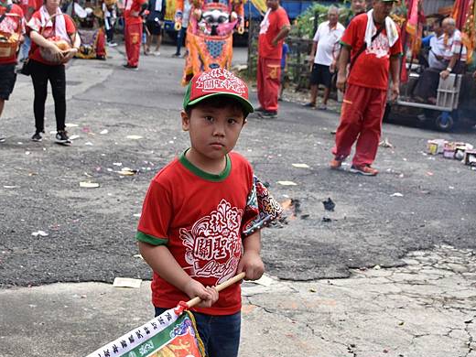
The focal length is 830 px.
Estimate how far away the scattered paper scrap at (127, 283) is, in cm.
513.3
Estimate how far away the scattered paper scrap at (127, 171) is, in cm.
832.0
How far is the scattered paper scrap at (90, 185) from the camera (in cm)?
768.4
